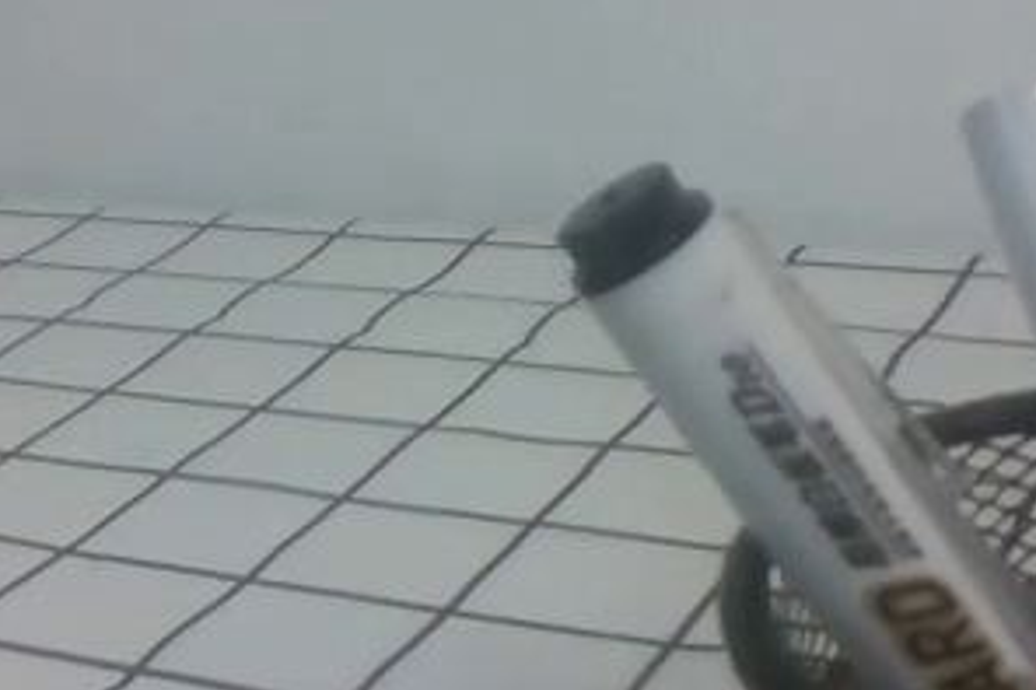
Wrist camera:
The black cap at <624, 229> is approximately 1.3 cm in width.
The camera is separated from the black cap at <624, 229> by 20.1 cm.
